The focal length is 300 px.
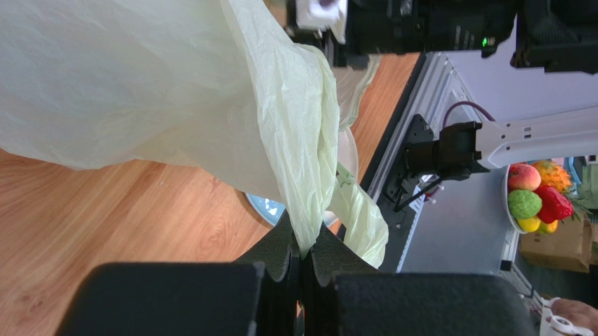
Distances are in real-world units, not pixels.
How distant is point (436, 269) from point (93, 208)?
601mm

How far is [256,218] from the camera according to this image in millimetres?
393

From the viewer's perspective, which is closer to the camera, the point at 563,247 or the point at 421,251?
the point at 421,251

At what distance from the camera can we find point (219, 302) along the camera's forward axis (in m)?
0.032

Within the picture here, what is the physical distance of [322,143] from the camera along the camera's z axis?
4.33 inches

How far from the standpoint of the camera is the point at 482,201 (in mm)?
763

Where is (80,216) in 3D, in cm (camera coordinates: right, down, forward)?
(-21.1, 4.3, 28.4)

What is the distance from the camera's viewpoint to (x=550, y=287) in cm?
295.3

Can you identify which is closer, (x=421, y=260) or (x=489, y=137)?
(x=489, y=137)

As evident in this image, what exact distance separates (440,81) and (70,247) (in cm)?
73.1

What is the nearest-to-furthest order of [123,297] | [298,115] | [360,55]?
[123,297] < [298,115] < [360,55]

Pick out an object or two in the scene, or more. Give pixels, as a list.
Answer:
- film (175, 77)

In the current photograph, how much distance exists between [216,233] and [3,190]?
0.633 feet

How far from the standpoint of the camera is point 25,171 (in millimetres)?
264

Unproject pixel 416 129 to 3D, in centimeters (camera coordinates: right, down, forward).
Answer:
(22.7, -8.3, 60.7)

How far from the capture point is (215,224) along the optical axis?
36.1cm

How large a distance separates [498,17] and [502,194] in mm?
747

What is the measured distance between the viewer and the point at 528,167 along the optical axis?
0.792m
